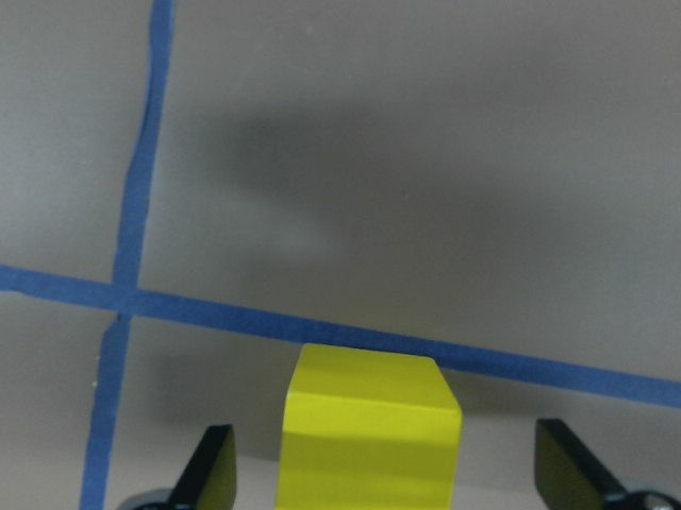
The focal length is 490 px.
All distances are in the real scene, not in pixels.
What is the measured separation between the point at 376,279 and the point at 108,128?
113 mm

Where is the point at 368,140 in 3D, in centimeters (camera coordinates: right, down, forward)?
(0.9, -4.2, 17.9)

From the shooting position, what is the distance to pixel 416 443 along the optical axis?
0.136 metres

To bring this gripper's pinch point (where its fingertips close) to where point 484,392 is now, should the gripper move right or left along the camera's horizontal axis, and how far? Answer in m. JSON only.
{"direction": "right", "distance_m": 0.041}

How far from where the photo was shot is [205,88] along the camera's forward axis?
178mm

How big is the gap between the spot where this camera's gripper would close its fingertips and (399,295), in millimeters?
50

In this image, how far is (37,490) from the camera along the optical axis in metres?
0.191

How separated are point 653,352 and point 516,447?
0.063 metres

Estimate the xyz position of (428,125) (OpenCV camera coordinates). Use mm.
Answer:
(31, -47, 178)

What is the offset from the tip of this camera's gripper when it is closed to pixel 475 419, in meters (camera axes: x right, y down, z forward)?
(0.038, 0.004, 0.027)

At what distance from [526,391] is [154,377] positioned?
0.141 m

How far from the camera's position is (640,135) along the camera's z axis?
0.177 metres

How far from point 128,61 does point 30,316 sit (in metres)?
0.102

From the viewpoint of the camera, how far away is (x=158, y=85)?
0.179m

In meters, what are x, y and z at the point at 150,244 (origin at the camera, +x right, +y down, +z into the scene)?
(-0.072, -0.005, 0.183)

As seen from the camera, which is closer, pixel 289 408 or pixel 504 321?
pixel 289 408

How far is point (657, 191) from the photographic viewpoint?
0.179 m

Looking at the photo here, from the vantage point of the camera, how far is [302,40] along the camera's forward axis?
0.176 metres

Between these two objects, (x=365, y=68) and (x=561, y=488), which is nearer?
(x=561, y=488)

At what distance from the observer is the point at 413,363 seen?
17.3 centimetres

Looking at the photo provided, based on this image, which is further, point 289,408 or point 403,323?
point 403,323

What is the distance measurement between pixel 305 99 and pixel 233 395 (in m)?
0.114

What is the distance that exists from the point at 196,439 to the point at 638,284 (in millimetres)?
176

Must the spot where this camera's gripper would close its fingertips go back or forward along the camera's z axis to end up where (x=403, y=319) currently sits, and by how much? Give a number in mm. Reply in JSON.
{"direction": "forward", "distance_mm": 24}

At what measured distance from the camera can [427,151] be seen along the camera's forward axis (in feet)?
0.588
